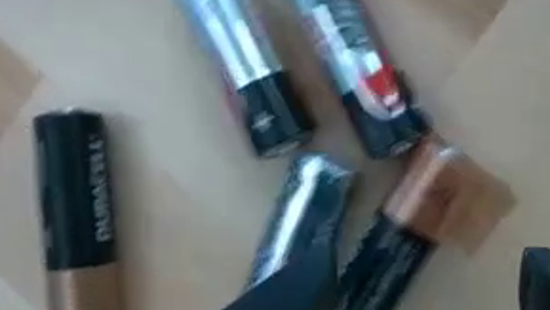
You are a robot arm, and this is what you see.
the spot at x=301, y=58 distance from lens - 13.2 cm.
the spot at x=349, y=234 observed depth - 12.7 cm.
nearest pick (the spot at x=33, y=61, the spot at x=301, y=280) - The spot at x=301, y=280.
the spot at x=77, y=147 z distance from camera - 13.9 cm.
